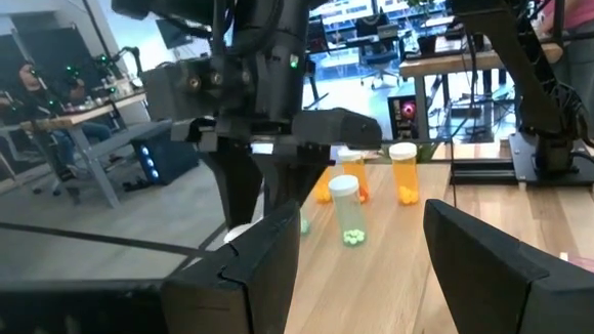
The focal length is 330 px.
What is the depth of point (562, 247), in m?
0.44
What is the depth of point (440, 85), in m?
3.01
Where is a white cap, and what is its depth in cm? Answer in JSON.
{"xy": [344, 184], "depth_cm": 28.3}
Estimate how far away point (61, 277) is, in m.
2.09
